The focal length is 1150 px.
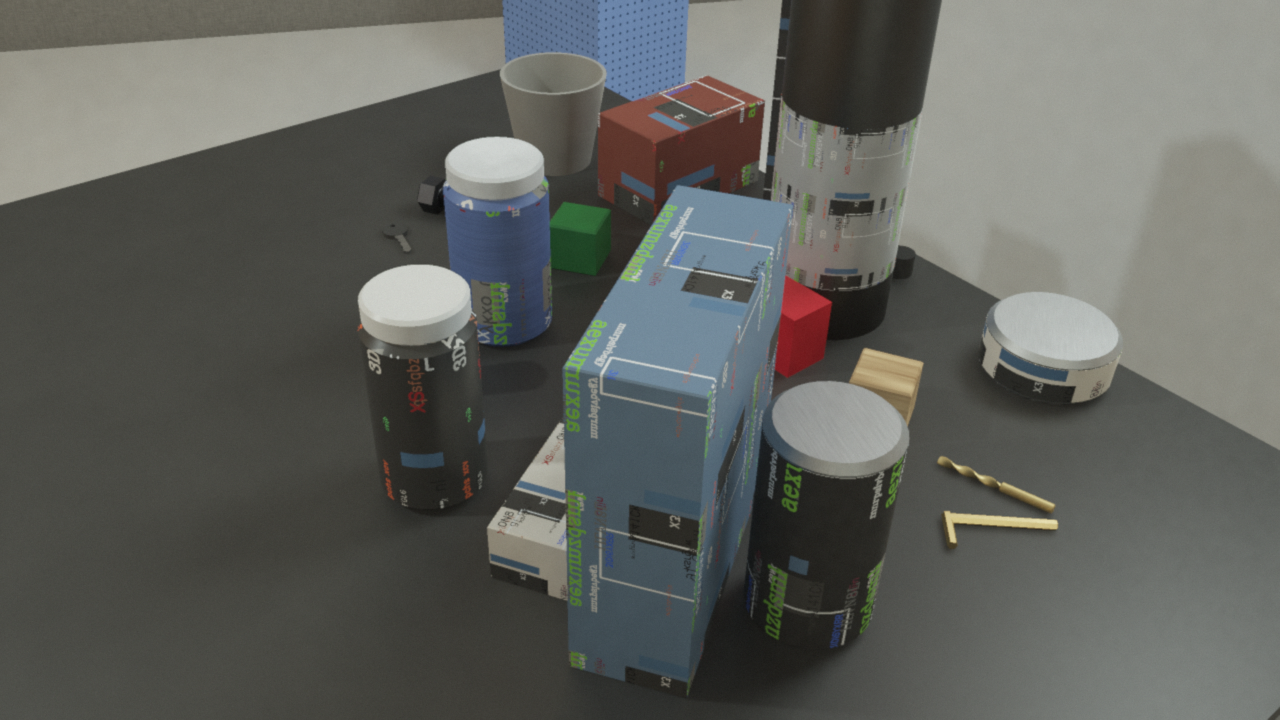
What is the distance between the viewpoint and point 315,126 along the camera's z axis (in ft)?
3.38

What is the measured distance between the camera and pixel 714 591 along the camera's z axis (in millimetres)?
563

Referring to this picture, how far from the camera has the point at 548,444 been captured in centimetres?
63.1

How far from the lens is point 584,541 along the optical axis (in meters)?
0.50

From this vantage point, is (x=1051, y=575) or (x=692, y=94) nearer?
(x=1051, y=575)

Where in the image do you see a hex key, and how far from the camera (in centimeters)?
[990,521], 63.8 centimeters

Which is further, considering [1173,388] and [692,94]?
[1173,388]

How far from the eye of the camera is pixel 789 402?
1.737 feet

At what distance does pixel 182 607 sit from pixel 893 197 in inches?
18.71

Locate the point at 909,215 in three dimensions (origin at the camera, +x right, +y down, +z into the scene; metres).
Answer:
(0.316, -0.169, 1.351)

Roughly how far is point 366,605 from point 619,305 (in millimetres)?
221

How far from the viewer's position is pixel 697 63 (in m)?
2.93

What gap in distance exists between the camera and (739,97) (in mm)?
924

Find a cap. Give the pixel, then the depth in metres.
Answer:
[904,262], 0.837 metres

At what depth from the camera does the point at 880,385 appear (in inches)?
26.82

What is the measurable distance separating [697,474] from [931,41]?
353mm

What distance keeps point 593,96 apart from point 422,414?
418 mm

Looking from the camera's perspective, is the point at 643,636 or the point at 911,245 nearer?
the point at 643,636

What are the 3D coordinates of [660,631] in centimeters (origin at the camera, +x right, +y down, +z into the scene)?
(0.9, 12.3, 52.1)
